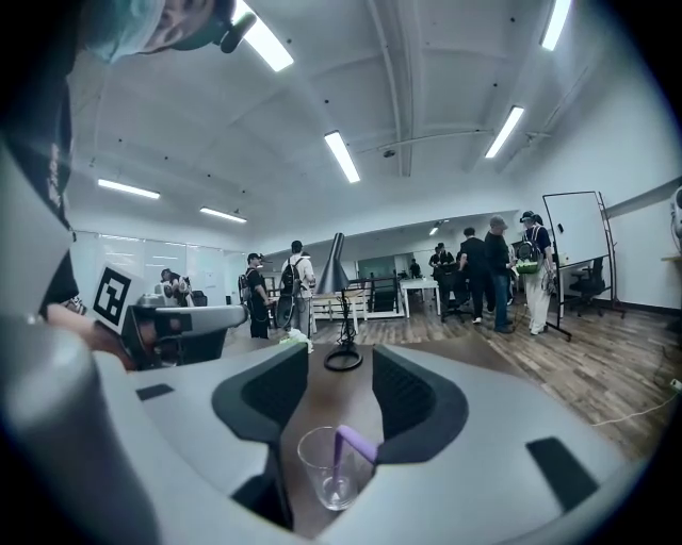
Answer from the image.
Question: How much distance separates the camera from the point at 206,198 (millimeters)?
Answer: It's roughly 3412 mm from the lens.

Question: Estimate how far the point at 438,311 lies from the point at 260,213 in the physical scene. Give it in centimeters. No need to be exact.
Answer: Estimated: 584 cm.

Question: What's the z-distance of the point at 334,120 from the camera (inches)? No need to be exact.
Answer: Looks like 83 in.

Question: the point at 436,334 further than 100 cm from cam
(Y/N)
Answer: Y.

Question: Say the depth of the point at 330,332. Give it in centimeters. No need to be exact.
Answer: Looks like 303 cm.

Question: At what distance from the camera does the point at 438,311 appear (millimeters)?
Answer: Its depth is about 3084 mm.

